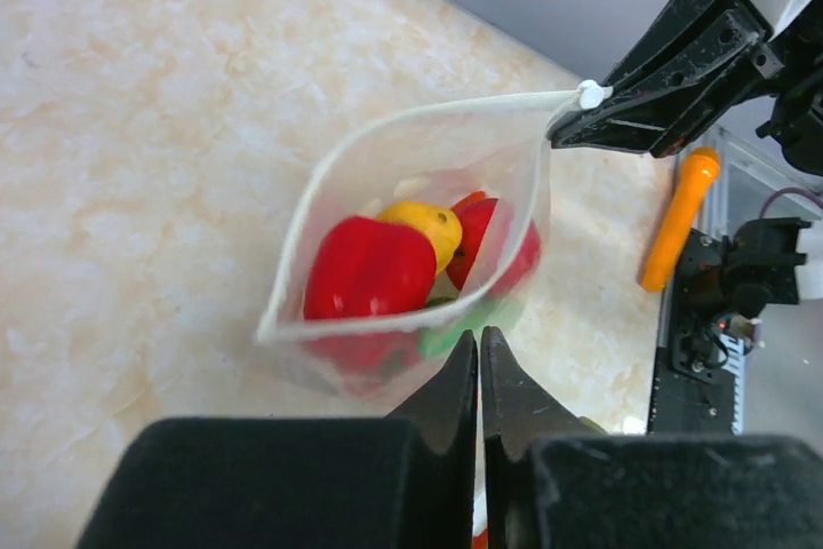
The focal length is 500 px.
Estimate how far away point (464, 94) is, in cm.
58.0
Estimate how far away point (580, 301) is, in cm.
54.7
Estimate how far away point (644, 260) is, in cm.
60.9
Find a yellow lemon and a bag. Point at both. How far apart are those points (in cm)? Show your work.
Yellow lemon: at (422, 216), depth ≈ 32.9 cm
Bag: at (452, 149), depth ≈ 31.1 cm
Offset in the image plane ≈ 4.5 cm
Depth offset = 32.9 - 31.1 = 1.8 cm
Distance = √(offset in the image plane² + depth offset²) = √(4.5² + 1.8²) = 4.8 cm
